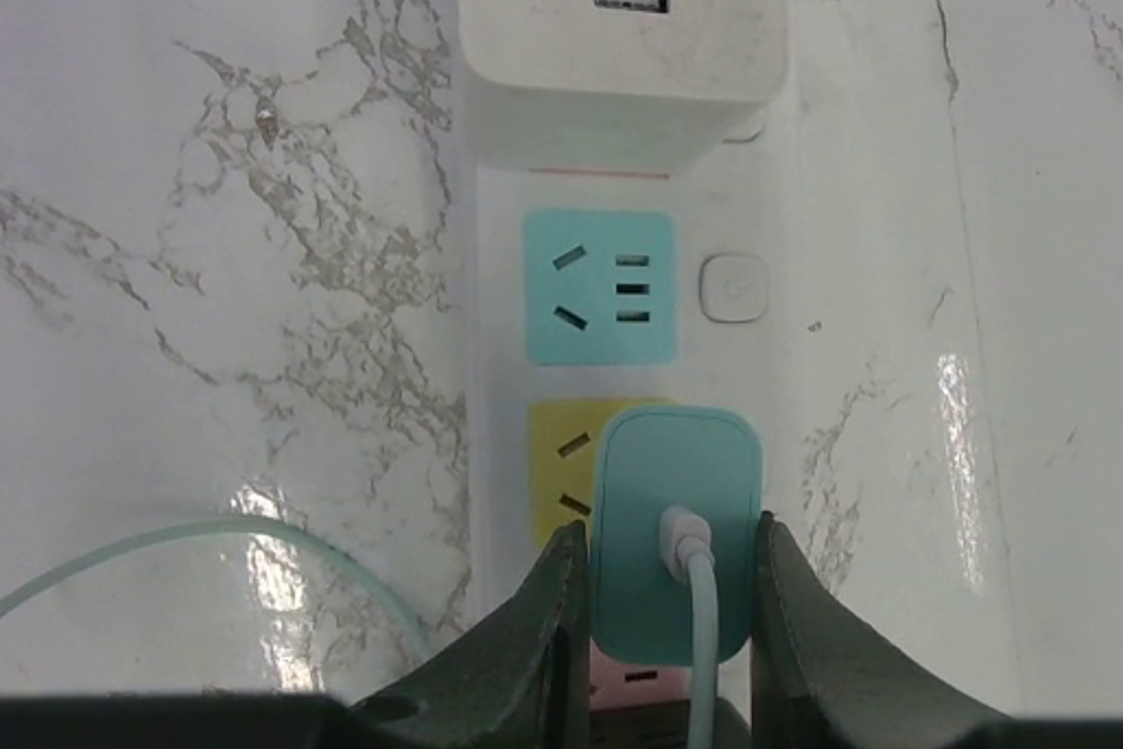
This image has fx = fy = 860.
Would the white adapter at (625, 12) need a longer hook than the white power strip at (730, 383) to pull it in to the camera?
no
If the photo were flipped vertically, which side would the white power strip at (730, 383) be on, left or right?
right
